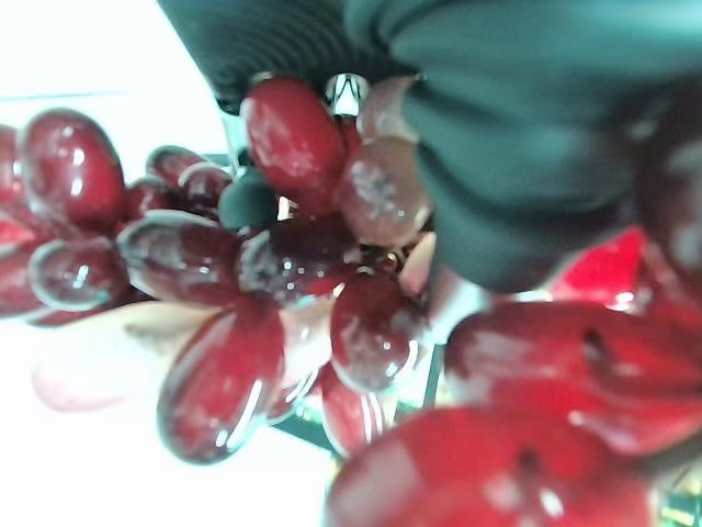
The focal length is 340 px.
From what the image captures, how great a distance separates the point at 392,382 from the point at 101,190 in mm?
93

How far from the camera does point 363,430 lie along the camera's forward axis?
0.11 meters

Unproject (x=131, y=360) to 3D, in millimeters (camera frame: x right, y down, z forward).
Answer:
(-55, 19, 84)

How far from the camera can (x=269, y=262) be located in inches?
3.23

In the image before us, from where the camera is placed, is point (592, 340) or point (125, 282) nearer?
point (592, 340)

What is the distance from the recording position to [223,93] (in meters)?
0.10

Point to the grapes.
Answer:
[274,276]

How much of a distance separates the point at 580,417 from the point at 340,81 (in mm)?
97

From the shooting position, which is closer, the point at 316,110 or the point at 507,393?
the point at 507,393

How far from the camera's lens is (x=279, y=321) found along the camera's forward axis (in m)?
0.09

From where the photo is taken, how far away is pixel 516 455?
0.05 meters

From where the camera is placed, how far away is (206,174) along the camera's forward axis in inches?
4.33

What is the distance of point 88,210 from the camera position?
0.305 feet

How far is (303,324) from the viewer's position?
0.302ft

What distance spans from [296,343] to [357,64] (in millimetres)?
70

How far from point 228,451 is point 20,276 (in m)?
0.07

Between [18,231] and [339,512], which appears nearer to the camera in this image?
[339,512]

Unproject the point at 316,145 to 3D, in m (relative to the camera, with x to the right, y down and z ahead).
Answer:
(-0.011, -0.035, 0.088)
